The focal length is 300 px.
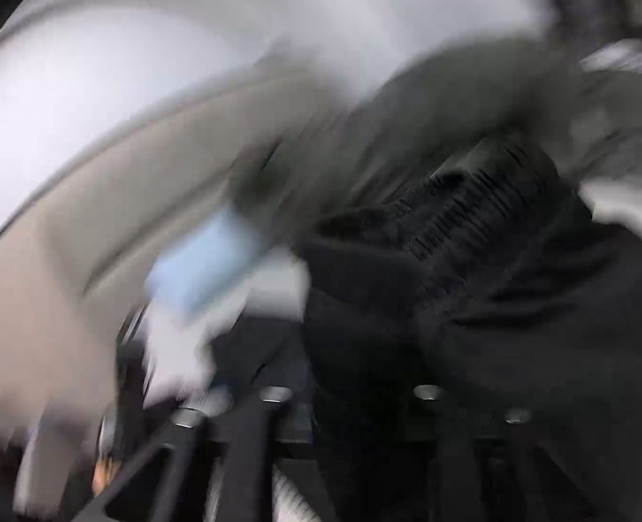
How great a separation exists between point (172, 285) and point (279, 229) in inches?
15.24

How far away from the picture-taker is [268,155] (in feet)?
3.05

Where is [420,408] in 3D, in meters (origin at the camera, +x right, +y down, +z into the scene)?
(0.028, 0.042, 0.073)

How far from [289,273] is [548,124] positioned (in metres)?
0.74

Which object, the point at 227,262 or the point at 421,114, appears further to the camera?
the point at 227,262

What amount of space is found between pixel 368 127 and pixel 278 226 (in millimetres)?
392

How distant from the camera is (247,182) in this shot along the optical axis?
0.94 metres

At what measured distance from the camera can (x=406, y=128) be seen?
62.7cm

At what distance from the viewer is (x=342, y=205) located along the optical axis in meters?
0.70

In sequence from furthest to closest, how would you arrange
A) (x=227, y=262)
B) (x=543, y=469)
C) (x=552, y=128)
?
1. (x=227, y=262)
2. (x=552, y=128)
3. (x=543, y=469)

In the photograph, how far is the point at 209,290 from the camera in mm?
849

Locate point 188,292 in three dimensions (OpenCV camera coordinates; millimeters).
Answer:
(-398, 94, 809)

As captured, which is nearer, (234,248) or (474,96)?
(474,96)

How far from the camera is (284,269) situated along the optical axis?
74.1 centimetres

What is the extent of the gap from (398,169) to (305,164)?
234mm

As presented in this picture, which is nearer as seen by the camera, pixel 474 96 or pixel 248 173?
pixel 474 96

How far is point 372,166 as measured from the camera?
25.28 inches

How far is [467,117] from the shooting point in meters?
0.60

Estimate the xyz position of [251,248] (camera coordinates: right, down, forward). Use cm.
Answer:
(-22.7, -3.9, 93.8)

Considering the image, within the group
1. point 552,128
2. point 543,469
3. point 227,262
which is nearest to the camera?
point 543,469

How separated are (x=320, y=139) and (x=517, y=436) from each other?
734mm

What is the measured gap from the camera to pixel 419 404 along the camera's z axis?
74 millimetres

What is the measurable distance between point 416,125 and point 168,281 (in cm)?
85.1
